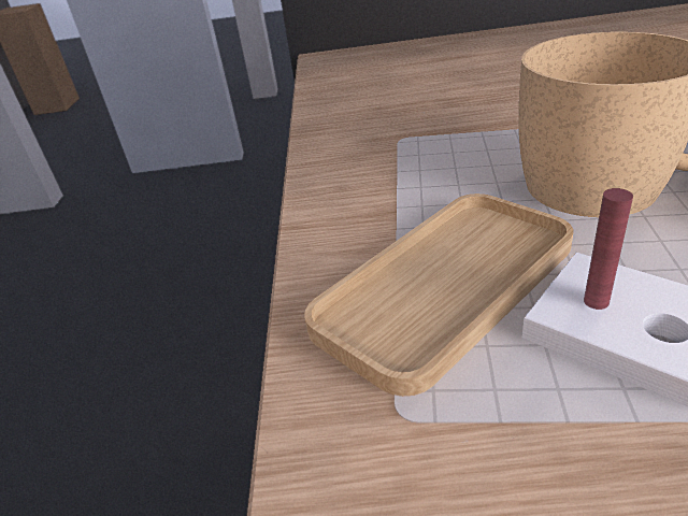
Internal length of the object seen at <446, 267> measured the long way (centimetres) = 14.5 centimeters
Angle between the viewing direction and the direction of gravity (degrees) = 55 degrees
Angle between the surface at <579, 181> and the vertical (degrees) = 9 degrees
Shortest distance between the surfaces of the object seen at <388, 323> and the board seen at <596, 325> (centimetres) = 0.9 centimeters
